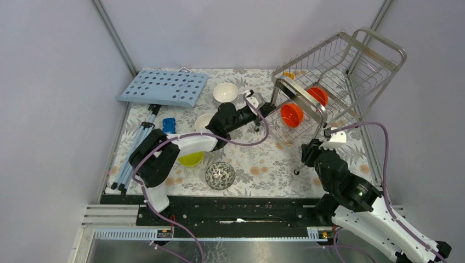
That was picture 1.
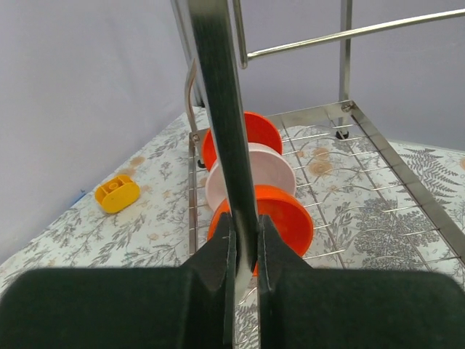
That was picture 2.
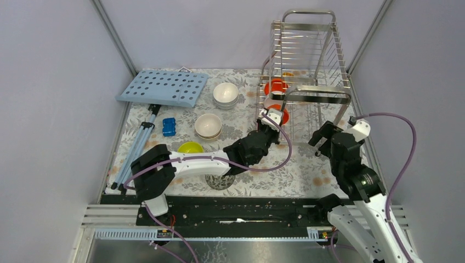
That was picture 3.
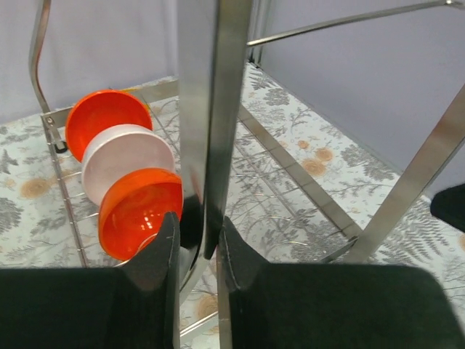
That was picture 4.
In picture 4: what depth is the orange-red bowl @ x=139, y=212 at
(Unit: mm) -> around 320 mm
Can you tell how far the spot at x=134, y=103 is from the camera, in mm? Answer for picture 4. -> around 382 mm
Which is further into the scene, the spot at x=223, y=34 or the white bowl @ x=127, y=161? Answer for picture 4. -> the white bowl @ x=127, y=161
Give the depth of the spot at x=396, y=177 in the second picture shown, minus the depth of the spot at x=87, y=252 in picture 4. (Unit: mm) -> 93 mm
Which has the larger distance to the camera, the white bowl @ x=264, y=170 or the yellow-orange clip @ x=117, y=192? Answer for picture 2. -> the yellow-orange clip
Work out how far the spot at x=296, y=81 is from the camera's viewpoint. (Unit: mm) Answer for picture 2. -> around 641 mm
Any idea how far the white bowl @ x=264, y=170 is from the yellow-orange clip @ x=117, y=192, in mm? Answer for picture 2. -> around 264 mm
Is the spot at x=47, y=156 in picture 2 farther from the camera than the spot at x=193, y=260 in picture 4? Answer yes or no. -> yes
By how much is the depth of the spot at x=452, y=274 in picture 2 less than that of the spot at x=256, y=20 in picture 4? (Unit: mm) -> 378 mm
